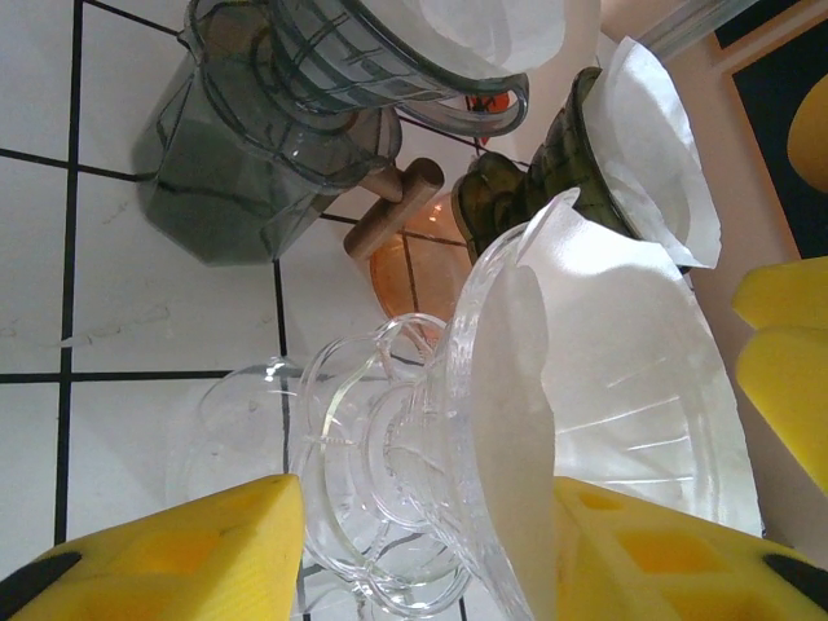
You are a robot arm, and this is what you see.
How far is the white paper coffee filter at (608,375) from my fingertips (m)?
0.084 meters
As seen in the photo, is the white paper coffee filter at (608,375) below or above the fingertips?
above
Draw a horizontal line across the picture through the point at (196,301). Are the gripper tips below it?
yes
